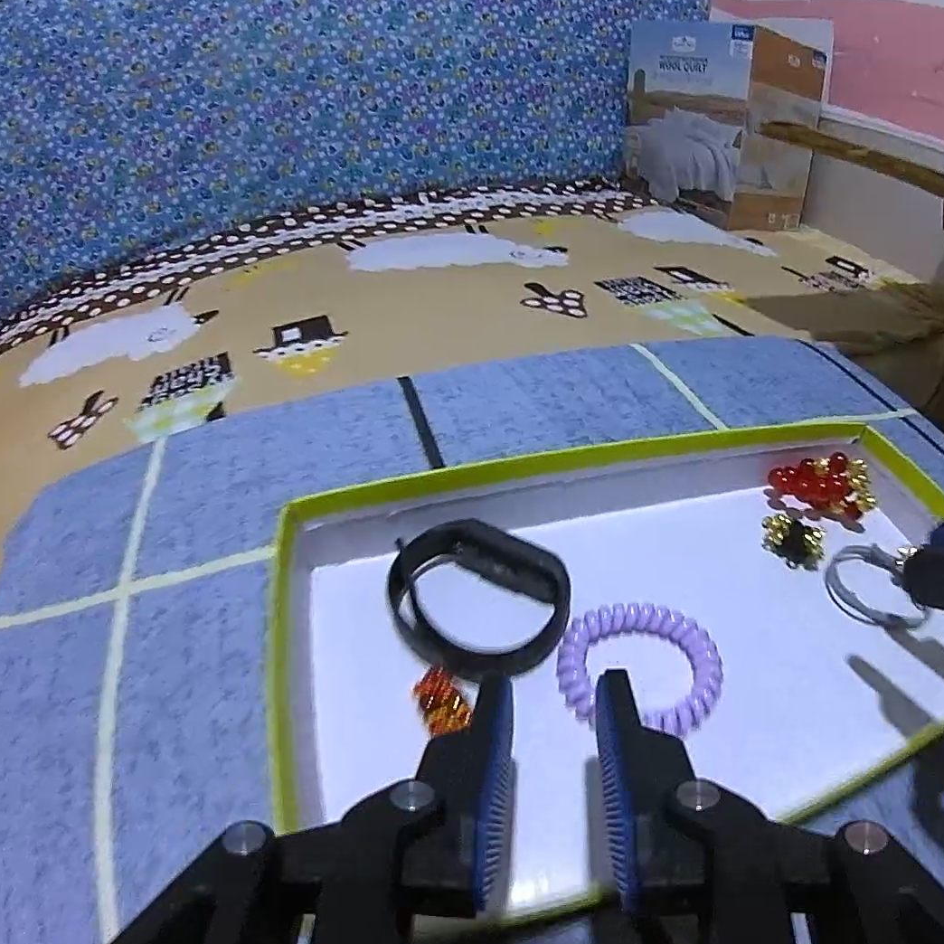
**Question:** Hey, how wide's the black wristband @ (491, 553)? [millimeters] Answer in JSON.
**Answer:** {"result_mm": 62}

**Question:** Need depth of the black wristband @ (491, 553) from the camera. [millimeters] Answer in JSON.
**Answer:** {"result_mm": 197}

